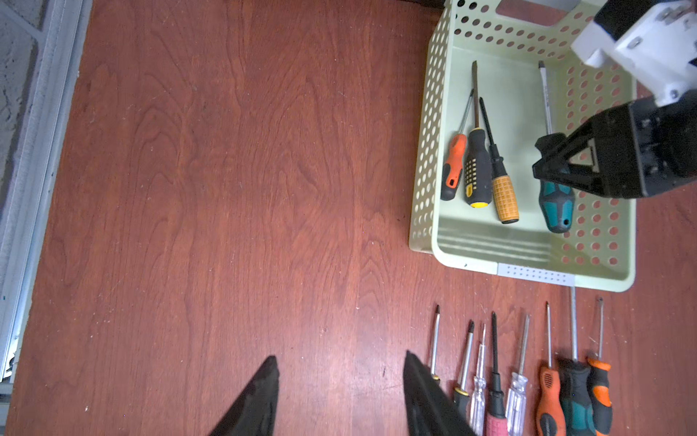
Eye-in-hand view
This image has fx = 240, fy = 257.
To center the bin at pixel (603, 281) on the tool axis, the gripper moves 25.2 centimetres right and 6.8 centimetres down.
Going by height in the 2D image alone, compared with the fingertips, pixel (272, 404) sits lower.
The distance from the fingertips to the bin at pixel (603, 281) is 28.8 centimetres.
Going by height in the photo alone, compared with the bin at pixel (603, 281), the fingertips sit lower.
